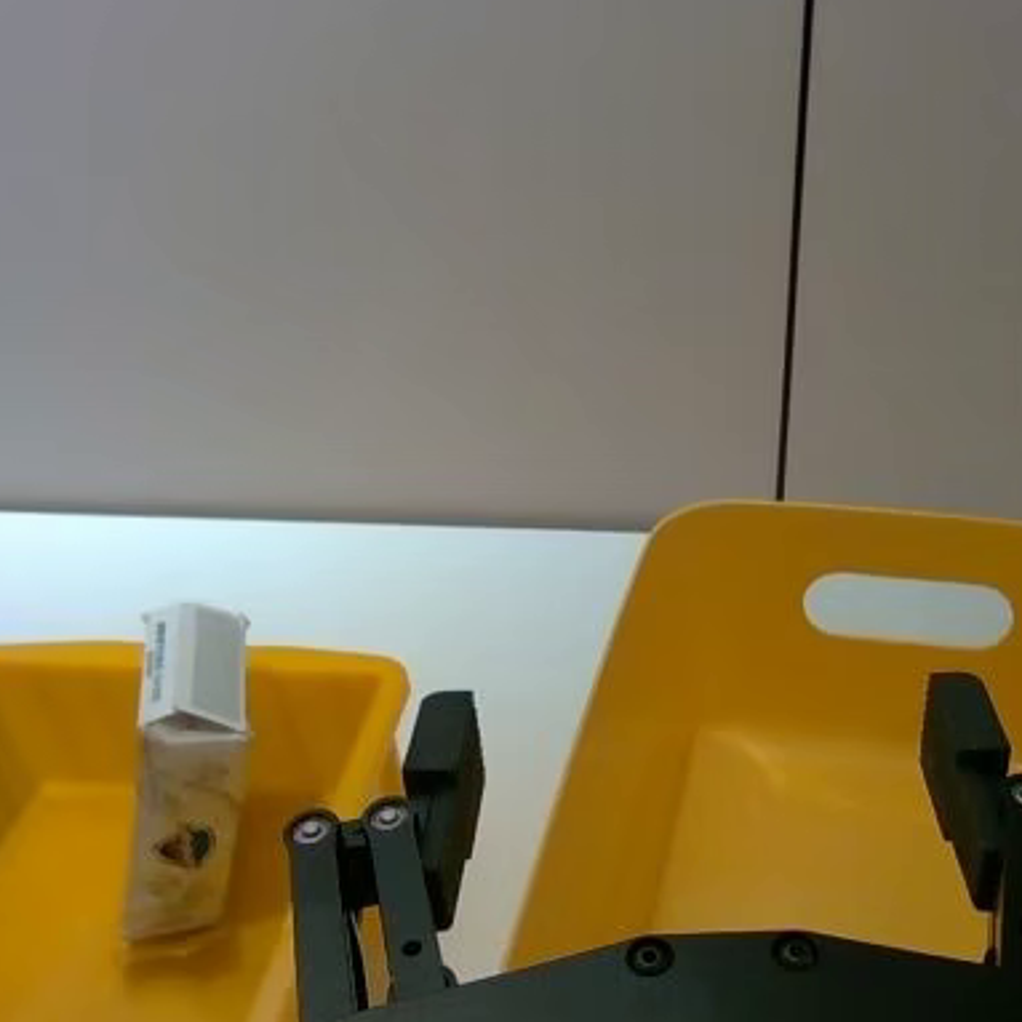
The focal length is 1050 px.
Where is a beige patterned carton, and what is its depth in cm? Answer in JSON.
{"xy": [185, 775], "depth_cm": 33.3}
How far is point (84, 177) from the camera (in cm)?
49.4
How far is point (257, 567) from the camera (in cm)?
56.5
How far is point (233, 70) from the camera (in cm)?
46.3
